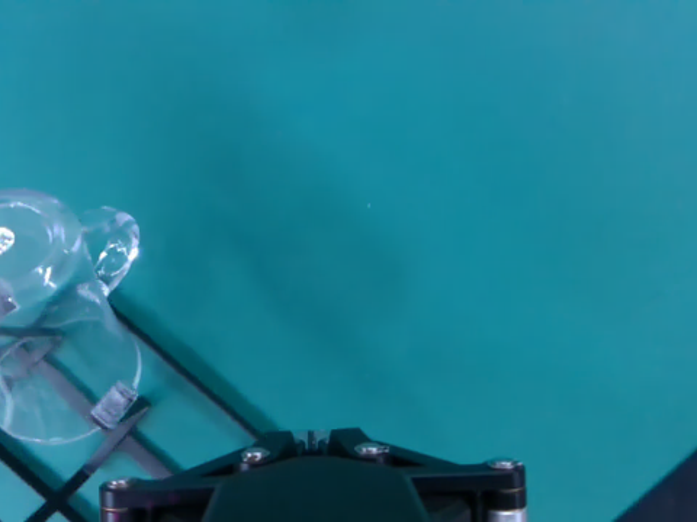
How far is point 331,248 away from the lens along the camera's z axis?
1.459 ft

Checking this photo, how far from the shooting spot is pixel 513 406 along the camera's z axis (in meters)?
0.45

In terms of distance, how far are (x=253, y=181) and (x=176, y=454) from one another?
7.70 inches

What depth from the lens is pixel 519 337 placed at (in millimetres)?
451

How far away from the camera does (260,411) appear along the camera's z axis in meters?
0.45

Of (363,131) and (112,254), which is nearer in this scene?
(112,254)

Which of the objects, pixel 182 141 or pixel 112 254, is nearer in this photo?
pixel 112 254

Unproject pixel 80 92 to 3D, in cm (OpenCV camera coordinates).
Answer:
(-17.9, -11.3, 43.4)

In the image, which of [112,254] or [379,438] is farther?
[379,438]

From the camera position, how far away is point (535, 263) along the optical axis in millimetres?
449

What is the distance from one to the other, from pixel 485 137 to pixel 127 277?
0.854 ft

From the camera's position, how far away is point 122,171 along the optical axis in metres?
0.44

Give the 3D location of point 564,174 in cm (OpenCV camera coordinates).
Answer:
(14.3, -5.7, 44.6)

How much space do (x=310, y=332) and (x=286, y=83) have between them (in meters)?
0.17

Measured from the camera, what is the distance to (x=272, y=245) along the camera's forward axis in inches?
17.46

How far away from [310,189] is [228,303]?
0.315 ft

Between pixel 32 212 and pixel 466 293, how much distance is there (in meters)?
0.27

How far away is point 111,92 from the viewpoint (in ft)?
1.42

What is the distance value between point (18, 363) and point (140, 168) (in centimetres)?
15.0

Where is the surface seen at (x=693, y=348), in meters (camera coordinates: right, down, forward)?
(0.233, 0.059, 0.455)

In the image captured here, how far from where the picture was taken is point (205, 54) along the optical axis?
1.426 feet
